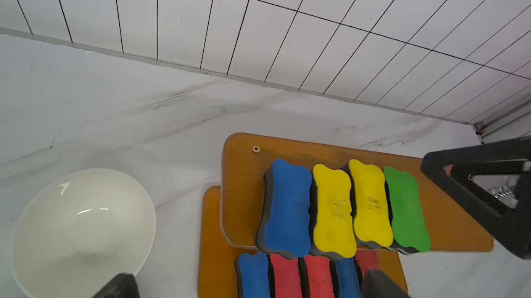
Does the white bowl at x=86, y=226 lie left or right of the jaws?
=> For the white bowl at x=86, y=226, it's left.
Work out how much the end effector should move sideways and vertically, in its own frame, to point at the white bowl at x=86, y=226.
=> It's 17 centimeters to the left and 12 centimeters down.
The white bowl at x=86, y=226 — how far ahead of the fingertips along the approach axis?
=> The white bowl at x=86, y=226: 15 centimeters.
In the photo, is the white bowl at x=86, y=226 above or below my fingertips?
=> In the photo, the white bowl at x=86, y=226 is above the fingertips.
